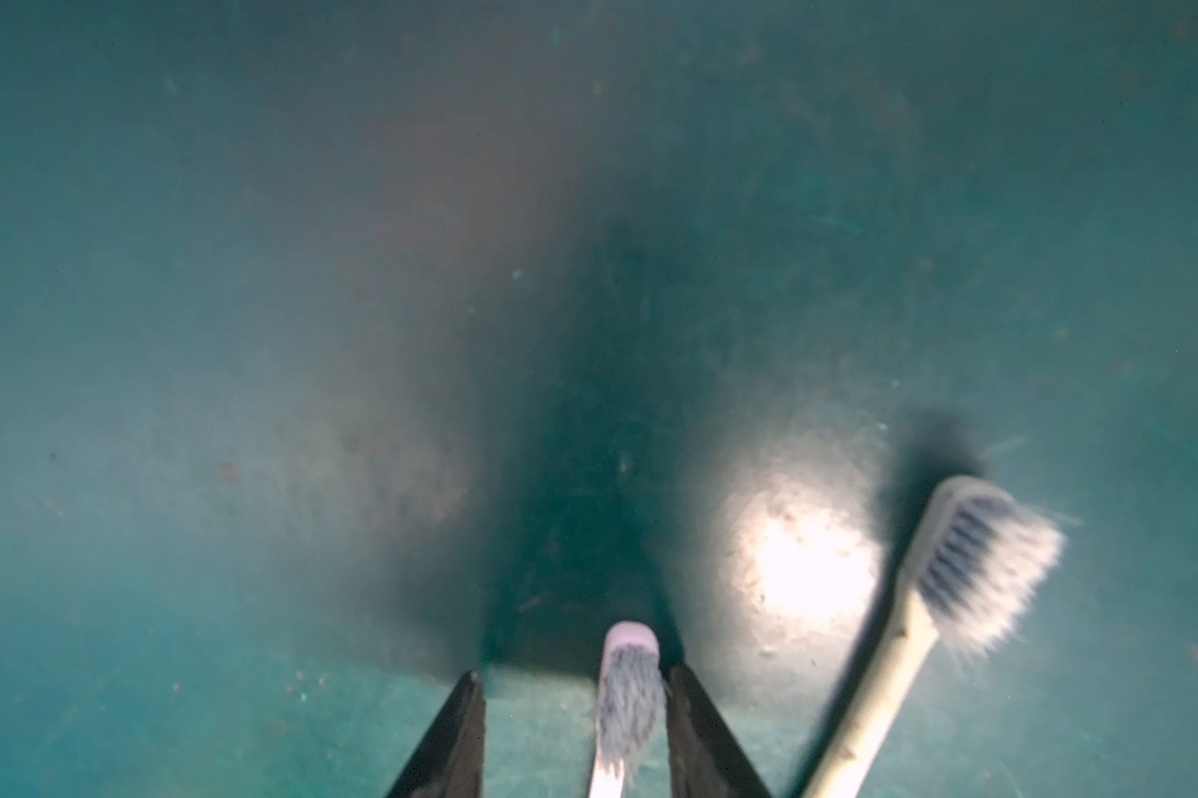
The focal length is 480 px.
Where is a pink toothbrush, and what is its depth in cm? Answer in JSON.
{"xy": [627, 690], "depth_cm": 8.6}
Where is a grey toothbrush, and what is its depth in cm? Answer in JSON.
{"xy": [916, 628], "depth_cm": 8.2}
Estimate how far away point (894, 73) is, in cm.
6.1
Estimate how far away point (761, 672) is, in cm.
9.2
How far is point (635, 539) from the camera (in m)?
0.085
